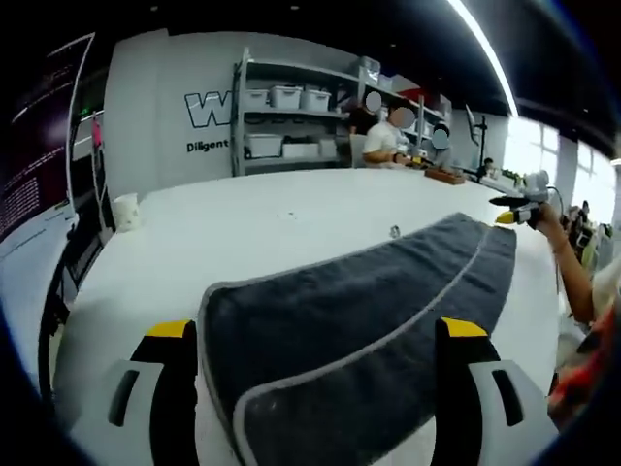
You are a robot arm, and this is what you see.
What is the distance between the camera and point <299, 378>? I'd estimate 13.7cm.
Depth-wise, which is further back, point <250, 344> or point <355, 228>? Point <355, 228> is more distant.
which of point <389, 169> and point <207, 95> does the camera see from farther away Point <207, 95> is the farther one.
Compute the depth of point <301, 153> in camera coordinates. Looks like 238.0cm.
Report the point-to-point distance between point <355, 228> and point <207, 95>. Best guess: 256.8cm.
